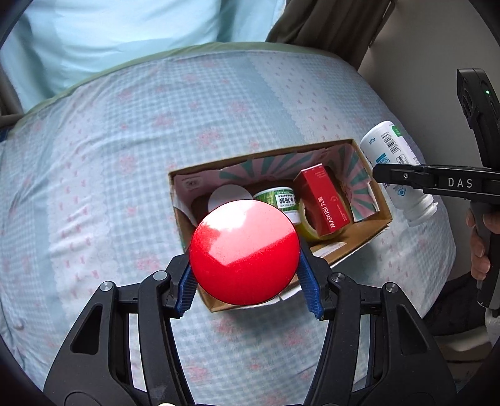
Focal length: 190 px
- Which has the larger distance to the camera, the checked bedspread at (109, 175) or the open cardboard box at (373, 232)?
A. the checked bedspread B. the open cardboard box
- A. the checked bedspread
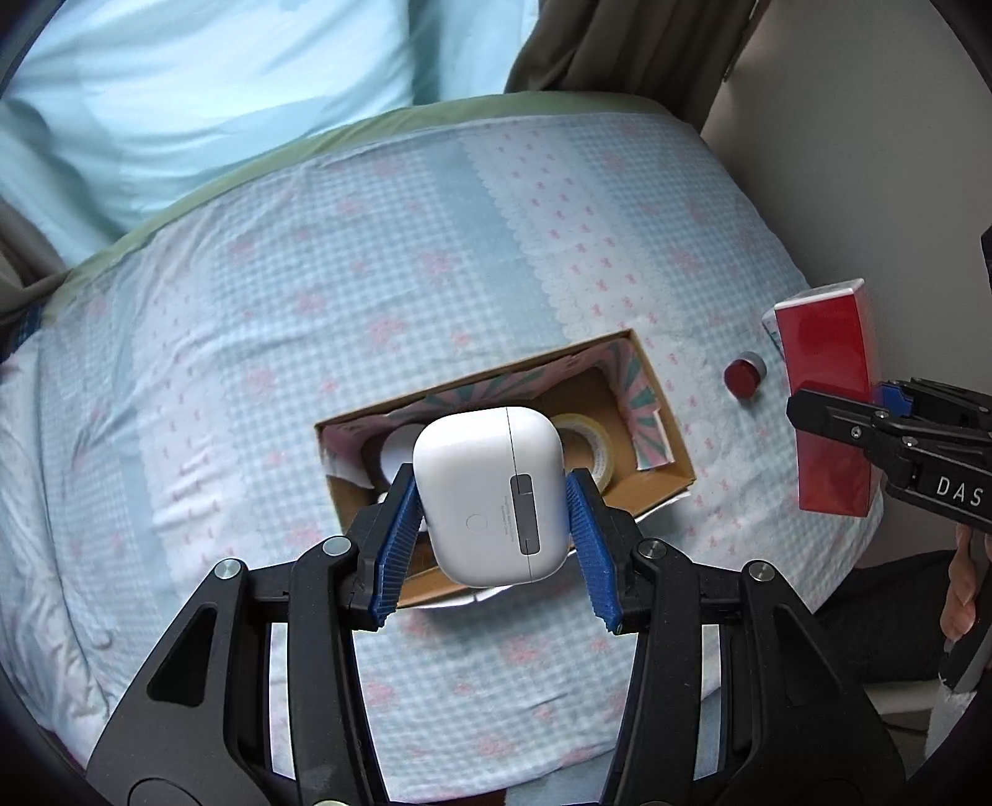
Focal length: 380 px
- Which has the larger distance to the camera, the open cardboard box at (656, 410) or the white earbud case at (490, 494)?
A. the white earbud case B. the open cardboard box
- B. the open cardboard box
